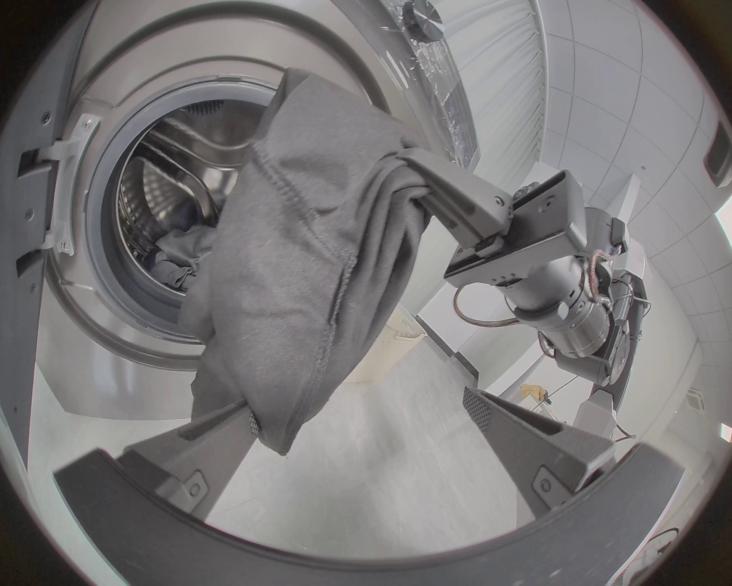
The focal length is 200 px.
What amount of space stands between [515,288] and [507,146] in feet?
7.024

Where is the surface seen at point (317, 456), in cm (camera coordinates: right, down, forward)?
(-14.5, 48.3, 46.8)

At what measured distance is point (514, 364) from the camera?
4.575 feet

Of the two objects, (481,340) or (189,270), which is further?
(481,340)

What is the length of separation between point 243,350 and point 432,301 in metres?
2.587

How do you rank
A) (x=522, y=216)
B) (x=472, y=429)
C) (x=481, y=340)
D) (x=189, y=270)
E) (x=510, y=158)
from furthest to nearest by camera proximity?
(x=481, y=340) → (x=510, y=158) → (x=472, y=429) → (x=189, y=270) → (x=522, y=216)

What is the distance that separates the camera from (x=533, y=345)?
1.325 m

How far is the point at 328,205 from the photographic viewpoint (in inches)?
3.15

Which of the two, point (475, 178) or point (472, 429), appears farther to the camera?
point (472, 429)

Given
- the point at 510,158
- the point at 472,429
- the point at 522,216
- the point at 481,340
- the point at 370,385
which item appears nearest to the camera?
the point at 522,216

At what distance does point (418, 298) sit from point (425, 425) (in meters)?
1.513

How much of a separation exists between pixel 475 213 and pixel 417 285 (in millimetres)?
1968

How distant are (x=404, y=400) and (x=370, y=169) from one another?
3.712 ft

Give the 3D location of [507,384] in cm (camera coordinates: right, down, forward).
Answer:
(123.1, 80.9, 140.1)

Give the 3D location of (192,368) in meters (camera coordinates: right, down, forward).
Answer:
(-0.287, 0.126, 0.249)

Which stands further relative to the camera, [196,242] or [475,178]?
[196,242]

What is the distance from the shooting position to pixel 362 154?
82mm

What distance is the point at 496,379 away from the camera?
58.83 inches

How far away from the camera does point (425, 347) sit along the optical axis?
2.004 m

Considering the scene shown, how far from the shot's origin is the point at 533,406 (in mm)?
1630

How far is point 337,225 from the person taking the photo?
8.8 centimetres

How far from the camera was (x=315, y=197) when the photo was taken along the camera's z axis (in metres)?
0.076

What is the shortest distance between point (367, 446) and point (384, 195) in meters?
0.792
